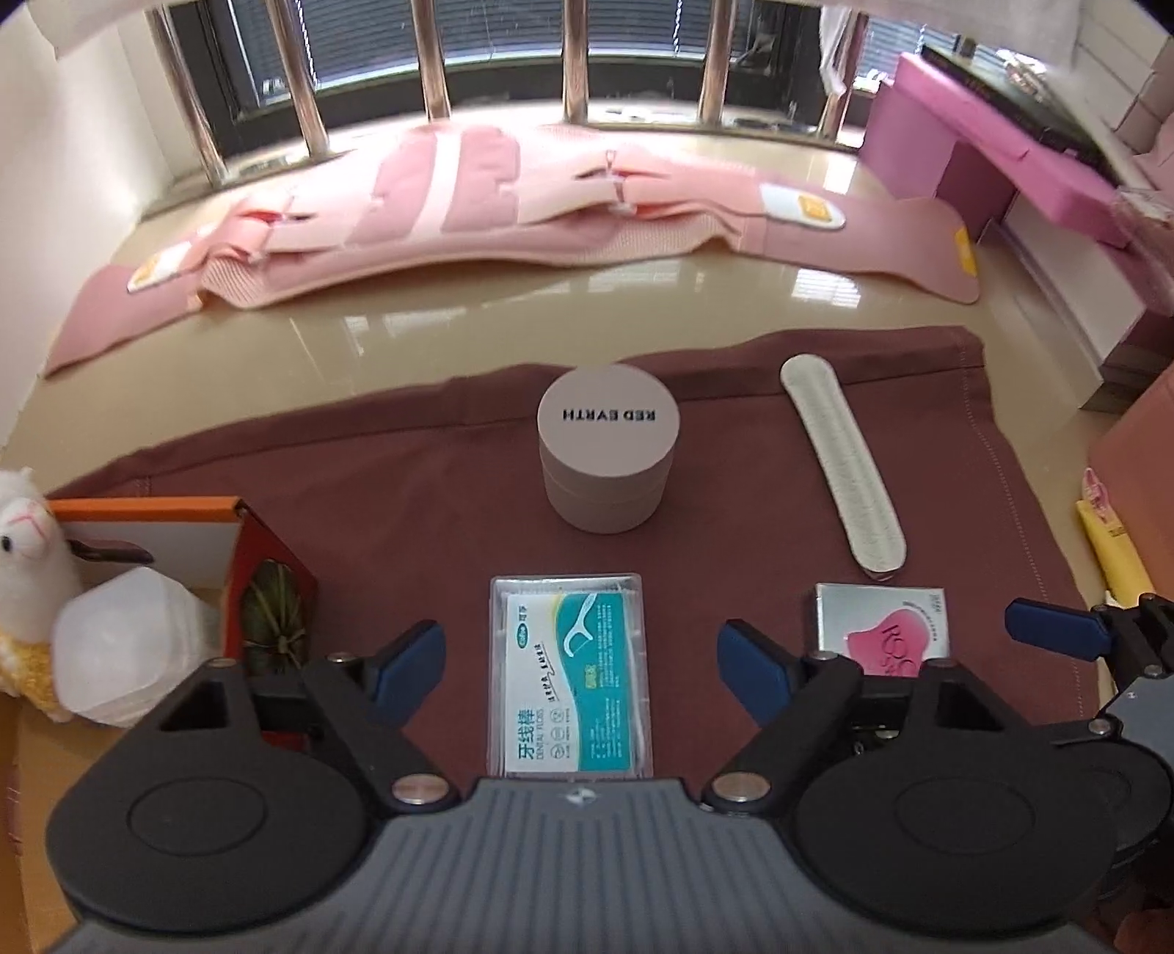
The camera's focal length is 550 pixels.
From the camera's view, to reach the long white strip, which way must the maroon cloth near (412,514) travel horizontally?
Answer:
right
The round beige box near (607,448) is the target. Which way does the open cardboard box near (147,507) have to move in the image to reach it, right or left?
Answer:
right
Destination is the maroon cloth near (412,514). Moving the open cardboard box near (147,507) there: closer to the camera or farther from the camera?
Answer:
farther
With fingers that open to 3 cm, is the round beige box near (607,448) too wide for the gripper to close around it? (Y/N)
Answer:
Y
